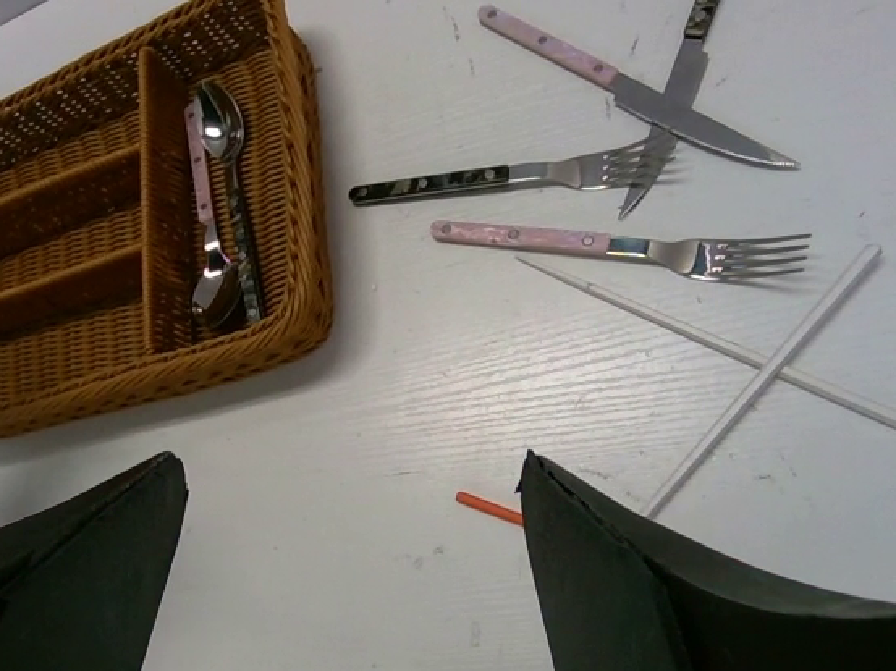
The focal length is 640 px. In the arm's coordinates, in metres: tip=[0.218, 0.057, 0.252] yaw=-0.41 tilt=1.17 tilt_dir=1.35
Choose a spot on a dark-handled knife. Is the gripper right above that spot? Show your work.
Dark-handled knife: pixel (688, 70)
Going straight down, the gripper lands at: (538, 518)
Offset right in the picture ≈ 0.106 m
Offset up in the picture ≈ 0.264 m
Picture right, in the arm's axes = (cos(yaw), sin(yaw)) = (cos(-0.41), sin(-0.41)) = (0.917, -0.399)
Picture up, in the arm's axes = (-sin(yaw), cos(yaw)) = (0.399, 0.917)
Move = offset right · picture right + offset up · picture up = 0.106 · (0.917, -0.399) + 0.264 · (0.399, 0.917) = (0.203, 0.200) m
Goal = tip + move = (0.218, 0.057) + (0.203, 0.200) = (0.421, 0.257) m
Length of the move = √(0.203² + 0.200²) = 0.285 m
Lined up (within 0.02 m)? 0.285 ≥ 0.02, so no
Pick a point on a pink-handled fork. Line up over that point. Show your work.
Pink-handled fork: pixel (605, 248)
Going straight down, the gripper lands at: (538, 518)
Offset right in the picture ≈ 0.050 m
Offset up in the picture ≈ 0.155 m
Picture right, in the arm's axes = (cos(yaw), sin(yaw)) = (cos(-0.41), sin(-0.41)) = (0.917, -0.399)
Picture up, in the arm's axes = (-sin(yaw), cos(yaw)) = (0.399, 0.917)
Move = offset right · picture right + offset up · picture up = 0.050 · (0.917, -0.399) + 0.155 · (0.399, 0.917) = (0.108, 0.122) m
Goal = tip + move = (0.218, 0.057) + (0.108, 0.122) = (0.326, 0.179) m
Length of the move = √(0.108² + 0.122²) = 0.163 m
Lined up before moving (within 0.02 m)? 0.163 ≥ 0.02, so no
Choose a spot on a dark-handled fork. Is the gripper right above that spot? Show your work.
Dark-handled fork: pixel (508, 177)
Going straight down, the gripper lands at: (538, 518)
Offset right in the picture ≈ -0.005 m
Offset up in the picture ≈ 0.214 m
Picture right, in the arm's axes = (cos(yaw), sin(yaw)) = (cos(-0.41), sin(-0.41)) = (0.917, -0.399)
Picture up, in the arm's axes = (-sin(yaw), cos(yaw)) = (0.399, 0.917)
Move = offset right · picture right + offset up · picture up = -0.005 · (0.917, -0.399) + 0.214 · (0.399, 0.917) = (0.081, 0.198) m
Goal = tip + move = (0.218, 0.057) + (0.081, 0.198) = (0.299, 0.255) m
Length of the move = √(0.081² + 0.198²) = 0.214 m
Lined up (within 0.02 m)? 0.214 ≥ 0.02, so no
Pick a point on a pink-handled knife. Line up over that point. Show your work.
Pink-handled knife: pixel (621, 91)
Going straight down, the gripper lands at: (538, 518)
Offset right in the picture ≈ 0.068 m
Offset up in the picture ≈ 0.258 m
Picture right, in the arm's axes = (cos(yaw), sin(yaw)) = (cos(-0.41), sin(-0.41)) = (0.917, -0.399)
Picture up, in the arm's axes = (-sin(yaw), cos(yaw)) = (0.399, 0.917)
Move = offset right · picture right + offset up · picture up = 0.068 · (0.917, -0.399) + 0.258 · (0.399, 0.917) = (0.165, 0.209) m
Goal = tip + move = (0.218, 0.057) + (0.165, 0.209) = (0.383, 0.266) m
Length of the move = √(0.165² + 0.209²) = 0.266 m
Lined up before moving (within 0.02 m)? 0.266 ≥ 0.02, so no
